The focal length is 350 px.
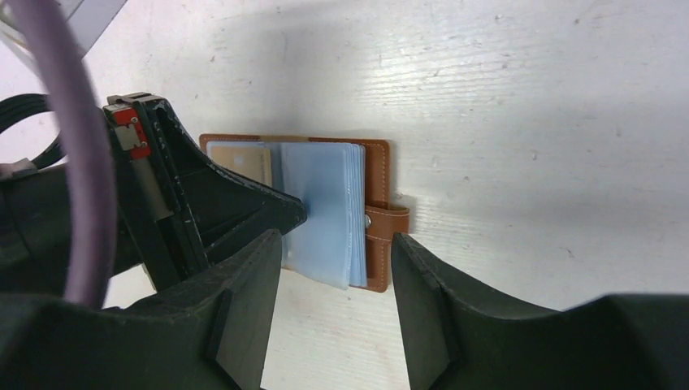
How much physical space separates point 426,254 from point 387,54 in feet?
0.48

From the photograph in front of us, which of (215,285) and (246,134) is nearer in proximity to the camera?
(215,285)

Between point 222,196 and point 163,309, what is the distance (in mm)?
129

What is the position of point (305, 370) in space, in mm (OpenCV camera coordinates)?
(-31, 149, 298)

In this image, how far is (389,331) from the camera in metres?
0.26

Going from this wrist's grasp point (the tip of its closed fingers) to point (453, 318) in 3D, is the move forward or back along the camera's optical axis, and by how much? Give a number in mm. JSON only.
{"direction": "back", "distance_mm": 80}

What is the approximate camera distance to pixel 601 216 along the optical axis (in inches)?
7.35

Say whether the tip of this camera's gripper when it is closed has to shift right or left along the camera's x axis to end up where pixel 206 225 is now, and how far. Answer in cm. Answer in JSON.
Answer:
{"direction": "left", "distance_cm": 6.9}

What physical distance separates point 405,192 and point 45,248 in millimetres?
184

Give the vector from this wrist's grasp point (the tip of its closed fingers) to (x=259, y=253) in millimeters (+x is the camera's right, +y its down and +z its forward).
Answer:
(-23, 1, -38)

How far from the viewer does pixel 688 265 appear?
17.6 centimetres

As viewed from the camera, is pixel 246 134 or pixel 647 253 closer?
pixel 647 253

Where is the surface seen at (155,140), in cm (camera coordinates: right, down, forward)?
(-7.8, -2.3, 14.8)

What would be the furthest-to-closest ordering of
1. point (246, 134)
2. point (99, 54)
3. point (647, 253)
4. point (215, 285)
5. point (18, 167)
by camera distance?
point (99, 54) → point (246, 134) → point (647, 253) → point (18, 167) → point (215, 285)

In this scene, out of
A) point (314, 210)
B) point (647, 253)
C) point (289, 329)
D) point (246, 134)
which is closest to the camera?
point (647, 253)

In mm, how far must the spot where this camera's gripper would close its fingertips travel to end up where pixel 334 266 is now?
105

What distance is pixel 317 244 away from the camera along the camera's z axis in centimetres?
25.0

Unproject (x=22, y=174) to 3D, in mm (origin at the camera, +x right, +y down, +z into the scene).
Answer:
(-132, -8, 144)

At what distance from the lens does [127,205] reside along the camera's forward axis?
0.463ft

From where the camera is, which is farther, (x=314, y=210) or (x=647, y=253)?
(x=314, y=210)

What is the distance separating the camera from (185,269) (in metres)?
0.17

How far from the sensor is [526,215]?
0.662ft

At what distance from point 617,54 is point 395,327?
0.21 meters

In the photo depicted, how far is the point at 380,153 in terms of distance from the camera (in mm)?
222

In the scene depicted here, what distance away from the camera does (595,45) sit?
0.565 ft

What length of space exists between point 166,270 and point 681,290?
0.26 m

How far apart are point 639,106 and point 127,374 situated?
0.22 metres
